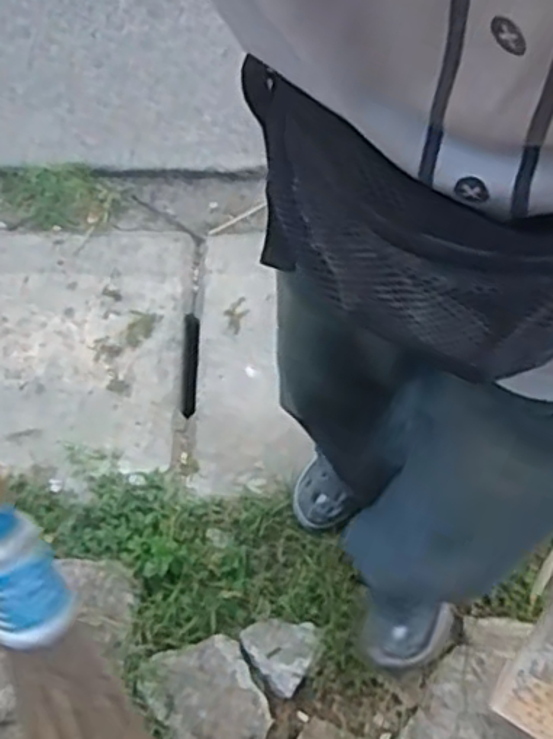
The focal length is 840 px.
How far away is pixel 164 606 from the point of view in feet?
3.958

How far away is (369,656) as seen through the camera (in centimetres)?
110.8

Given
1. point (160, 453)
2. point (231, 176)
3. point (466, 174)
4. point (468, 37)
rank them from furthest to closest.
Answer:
point (231, 176) > point (160, 453) > point (466, 174) > point (468, 37)

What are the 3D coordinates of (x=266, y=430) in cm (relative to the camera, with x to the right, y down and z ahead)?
(-1.6, 9.9, 137.3)

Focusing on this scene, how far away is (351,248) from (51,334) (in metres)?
1.132

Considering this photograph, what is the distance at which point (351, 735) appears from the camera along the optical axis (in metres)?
1.138

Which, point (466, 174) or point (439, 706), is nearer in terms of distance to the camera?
point (466, 174)

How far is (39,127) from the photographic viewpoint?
159.9 centimetres

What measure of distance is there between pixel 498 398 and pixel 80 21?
4.772 feet

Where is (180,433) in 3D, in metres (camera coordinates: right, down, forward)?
(-0.157, 0.104, 1.389)

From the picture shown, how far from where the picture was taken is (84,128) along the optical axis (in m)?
1.584

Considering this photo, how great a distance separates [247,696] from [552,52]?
1056mm

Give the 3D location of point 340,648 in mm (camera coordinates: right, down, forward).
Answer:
(89, 386, 1169)

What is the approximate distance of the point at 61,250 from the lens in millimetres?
1512

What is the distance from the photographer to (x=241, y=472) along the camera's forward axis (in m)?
1.347

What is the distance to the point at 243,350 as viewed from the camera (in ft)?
4.702

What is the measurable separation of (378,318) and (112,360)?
107.2 centimetres

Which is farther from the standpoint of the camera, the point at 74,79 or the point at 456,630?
the point at 74,79

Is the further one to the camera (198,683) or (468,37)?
(198,683)

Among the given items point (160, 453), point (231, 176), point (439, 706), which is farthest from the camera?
point (231, 176)

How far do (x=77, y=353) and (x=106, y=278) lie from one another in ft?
0.499

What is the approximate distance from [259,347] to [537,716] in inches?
27.89

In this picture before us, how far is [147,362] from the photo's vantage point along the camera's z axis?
1.429 m
